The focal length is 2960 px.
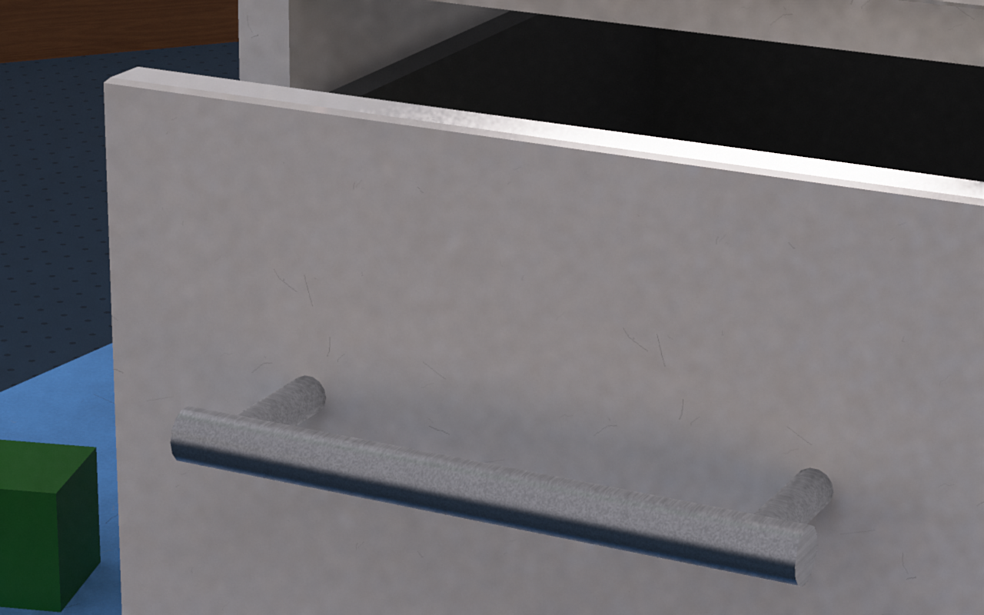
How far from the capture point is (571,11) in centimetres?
63.6

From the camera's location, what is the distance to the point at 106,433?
776mm

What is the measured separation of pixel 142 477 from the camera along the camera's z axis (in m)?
0.615

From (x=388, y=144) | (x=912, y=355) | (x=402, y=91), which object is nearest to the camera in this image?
(x=912, y=355)

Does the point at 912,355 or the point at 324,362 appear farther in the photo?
the point at 324,362

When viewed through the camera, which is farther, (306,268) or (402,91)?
(402,91)

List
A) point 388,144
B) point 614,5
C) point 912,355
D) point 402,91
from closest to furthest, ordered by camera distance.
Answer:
point 912,355 → point 388,144 → point 614,5 → point 402,91

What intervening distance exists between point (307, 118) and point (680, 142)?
0.245 ft

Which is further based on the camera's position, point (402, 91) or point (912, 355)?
point (402, 91)

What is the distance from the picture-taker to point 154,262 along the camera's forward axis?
59.8 centimetres

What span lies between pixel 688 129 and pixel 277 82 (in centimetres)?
18.1

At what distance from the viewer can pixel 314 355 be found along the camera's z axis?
587mm

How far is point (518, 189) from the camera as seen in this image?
55.6 cm

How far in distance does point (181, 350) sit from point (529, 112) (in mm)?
176

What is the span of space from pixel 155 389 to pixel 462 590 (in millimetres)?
77

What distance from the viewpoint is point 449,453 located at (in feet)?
1.901

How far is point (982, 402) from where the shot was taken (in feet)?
1.724

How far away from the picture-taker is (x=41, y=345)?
2921 millimetres

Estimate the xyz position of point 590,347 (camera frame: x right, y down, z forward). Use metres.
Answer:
(0.018, 0.007, 0.558)

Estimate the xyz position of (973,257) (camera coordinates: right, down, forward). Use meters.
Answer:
(0.084, -0.009, 0.518)

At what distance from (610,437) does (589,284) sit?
3.0 centimetres

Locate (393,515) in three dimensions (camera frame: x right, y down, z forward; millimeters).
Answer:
(-20, 41, 590)
